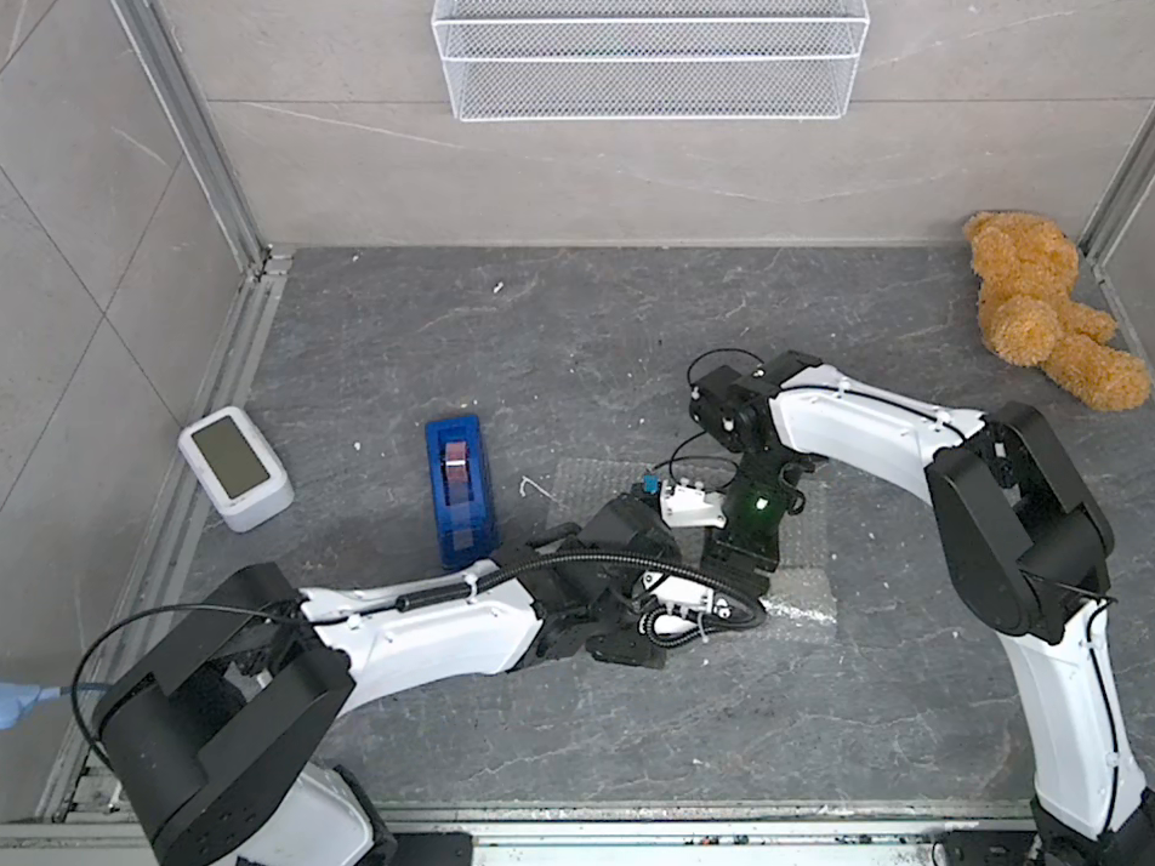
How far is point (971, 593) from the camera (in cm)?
58.8
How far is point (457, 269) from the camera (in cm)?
121.8
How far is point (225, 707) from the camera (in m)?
0.470
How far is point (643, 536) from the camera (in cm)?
69.4
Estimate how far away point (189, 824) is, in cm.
42.4
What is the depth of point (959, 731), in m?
0.837
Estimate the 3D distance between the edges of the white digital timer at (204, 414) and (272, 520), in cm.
15.3
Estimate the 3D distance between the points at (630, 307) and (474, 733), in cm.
55.1
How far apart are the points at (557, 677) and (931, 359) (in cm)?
59.6
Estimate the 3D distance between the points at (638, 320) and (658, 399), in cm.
12.9
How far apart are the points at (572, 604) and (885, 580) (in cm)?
42.4
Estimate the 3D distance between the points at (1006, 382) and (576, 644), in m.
0.683
